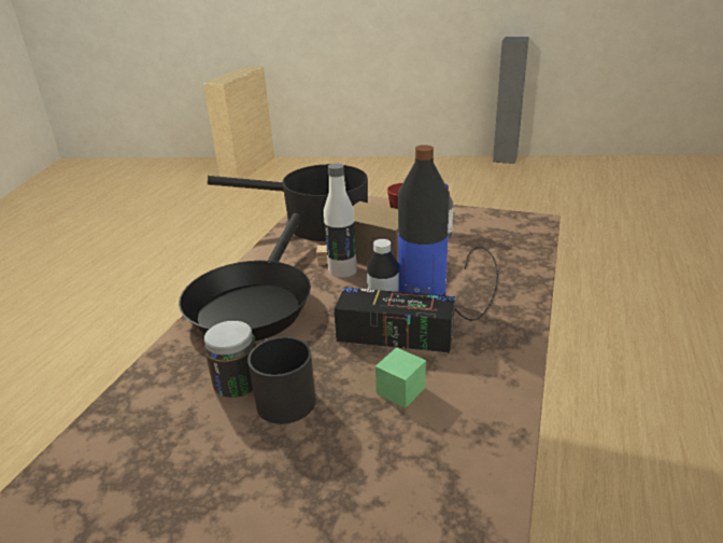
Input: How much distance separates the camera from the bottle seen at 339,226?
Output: 116 cm
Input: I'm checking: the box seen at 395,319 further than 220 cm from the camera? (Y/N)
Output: N
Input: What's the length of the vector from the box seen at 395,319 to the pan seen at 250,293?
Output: 34 cm
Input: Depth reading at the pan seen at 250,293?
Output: 117 cm
